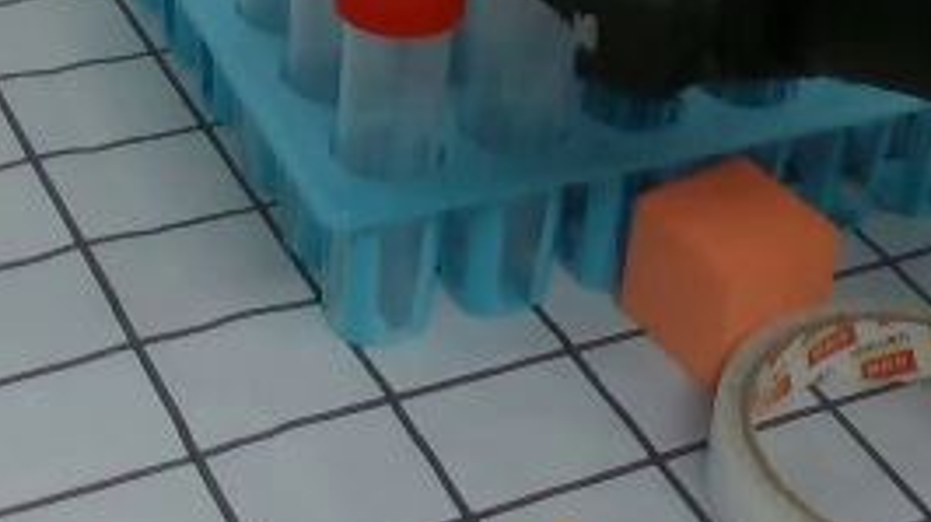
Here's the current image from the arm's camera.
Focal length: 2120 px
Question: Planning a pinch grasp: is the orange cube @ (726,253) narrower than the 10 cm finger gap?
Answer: yep

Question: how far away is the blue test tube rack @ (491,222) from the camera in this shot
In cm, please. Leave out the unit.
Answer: 50.0

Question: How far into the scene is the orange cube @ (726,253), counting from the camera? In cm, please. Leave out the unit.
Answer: 49.1

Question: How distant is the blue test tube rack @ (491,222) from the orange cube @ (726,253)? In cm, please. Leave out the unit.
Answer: 5.5

